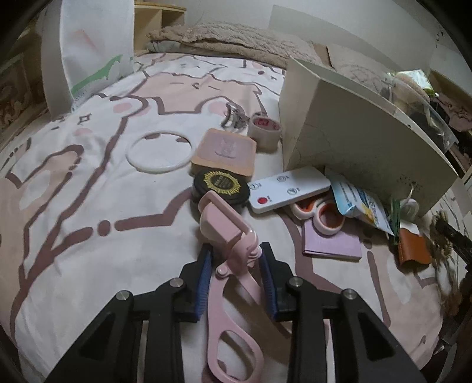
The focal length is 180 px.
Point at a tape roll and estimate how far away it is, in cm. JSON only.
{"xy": [264, 130], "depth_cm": 20.6}
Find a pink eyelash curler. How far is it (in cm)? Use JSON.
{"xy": [221, 225], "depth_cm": 10.4}
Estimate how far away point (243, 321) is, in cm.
9.9
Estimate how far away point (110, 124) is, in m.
0.207
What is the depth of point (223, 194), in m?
0.140
